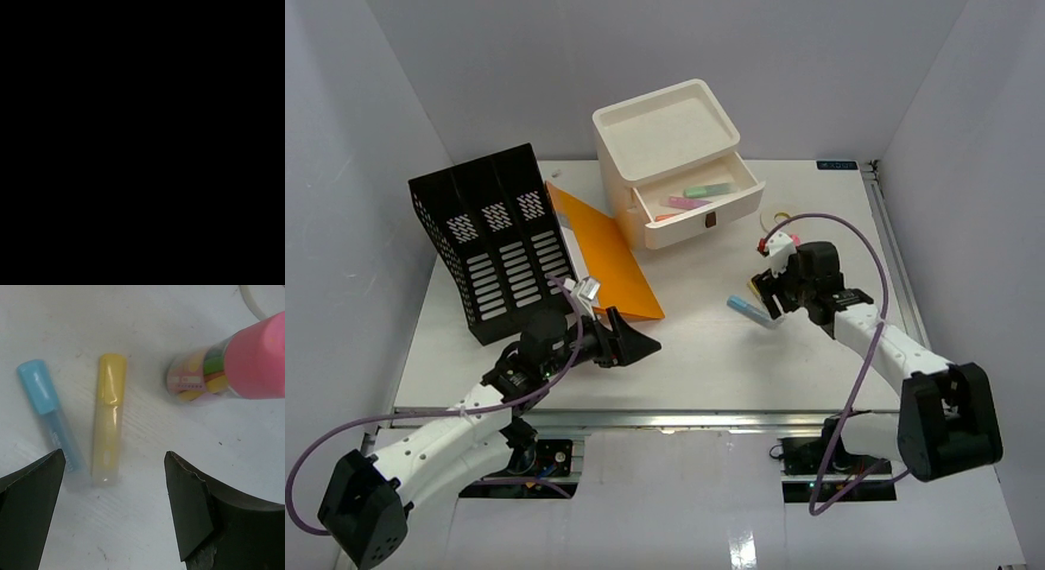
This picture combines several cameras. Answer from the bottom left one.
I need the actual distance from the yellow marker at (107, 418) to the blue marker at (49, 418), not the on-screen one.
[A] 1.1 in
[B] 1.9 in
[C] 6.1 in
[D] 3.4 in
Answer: B
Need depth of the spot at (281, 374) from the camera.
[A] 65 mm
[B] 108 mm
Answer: B
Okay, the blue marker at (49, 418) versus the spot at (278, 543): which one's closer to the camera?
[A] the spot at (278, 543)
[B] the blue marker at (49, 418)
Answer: A
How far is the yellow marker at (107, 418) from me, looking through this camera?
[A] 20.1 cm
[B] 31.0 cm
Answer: A
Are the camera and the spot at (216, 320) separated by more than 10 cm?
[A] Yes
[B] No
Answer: A
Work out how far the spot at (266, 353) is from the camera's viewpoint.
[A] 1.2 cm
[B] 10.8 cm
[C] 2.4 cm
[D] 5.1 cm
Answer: B
